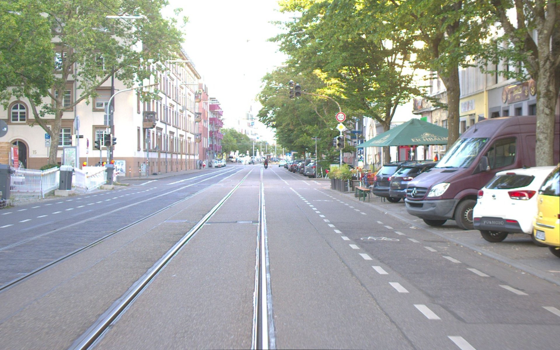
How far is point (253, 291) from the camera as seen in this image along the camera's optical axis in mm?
11623

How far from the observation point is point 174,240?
1891 centimetres

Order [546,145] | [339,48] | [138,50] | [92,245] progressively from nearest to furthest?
1. [92,245]
2. [546,145]
3. [339,48]
4. [138,50]

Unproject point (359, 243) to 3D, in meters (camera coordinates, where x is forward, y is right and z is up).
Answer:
(19.05, 1.55, -1.37)

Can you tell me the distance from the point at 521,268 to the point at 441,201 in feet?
24.6

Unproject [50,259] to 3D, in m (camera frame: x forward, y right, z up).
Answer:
(15.52, -3.53, -1.35)

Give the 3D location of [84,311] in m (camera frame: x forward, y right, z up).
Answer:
(10.10, -1.96, -1.40)

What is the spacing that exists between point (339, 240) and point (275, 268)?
5.84 meters

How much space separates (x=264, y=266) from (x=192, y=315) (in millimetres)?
4694

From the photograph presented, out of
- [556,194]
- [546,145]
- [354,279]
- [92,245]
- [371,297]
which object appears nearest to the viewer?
[371,297]

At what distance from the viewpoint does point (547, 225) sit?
1540cm

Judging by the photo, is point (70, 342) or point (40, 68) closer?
point (70, 342)

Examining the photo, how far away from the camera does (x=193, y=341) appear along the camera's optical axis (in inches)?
331

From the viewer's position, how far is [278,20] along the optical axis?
159 feet

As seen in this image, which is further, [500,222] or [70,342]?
[500,222]

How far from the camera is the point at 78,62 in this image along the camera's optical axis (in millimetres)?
78129

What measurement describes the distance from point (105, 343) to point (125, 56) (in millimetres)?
68805

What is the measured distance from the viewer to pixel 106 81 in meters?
72.1

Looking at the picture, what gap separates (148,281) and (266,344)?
14.5ft

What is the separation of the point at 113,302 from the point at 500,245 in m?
10.3

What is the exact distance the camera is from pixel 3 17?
42728 millimetres

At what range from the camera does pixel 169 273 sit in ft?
43.6

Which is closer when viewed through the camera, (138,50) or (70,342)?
(70,342)
